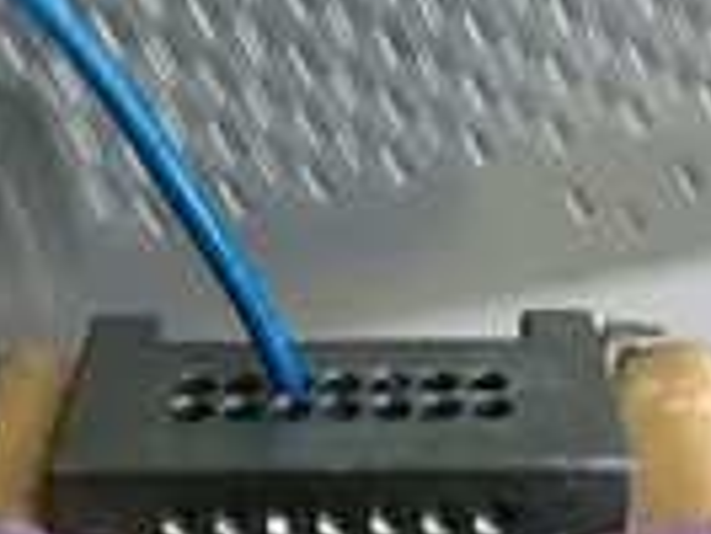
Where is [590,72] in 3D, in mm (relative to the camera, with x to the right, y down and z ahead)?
(56, -47, 384)

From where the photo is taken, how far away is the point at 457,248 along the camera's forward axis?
41.8 cm

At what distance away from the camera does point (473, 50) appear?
365 mm

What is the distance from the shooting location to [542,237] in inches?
16.68

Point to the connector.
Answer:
(334,408)

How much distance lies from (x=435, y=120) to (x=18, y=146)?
98 mm

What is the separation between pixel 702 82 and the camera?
0.395 m

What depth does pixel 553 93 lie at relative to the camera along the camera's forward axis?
1.252ft

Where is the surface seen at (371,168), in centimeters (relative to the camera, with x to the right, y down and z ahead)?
(0.4, -2.4, 38.8)

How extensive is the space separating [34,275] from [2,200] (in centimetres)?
2.8

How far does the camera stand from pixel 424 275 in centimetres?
42.4

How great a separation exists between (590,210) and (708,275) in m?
0.053

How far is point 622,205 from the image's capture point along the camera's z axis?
0.425m

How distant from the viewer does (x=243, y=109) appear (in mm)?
362
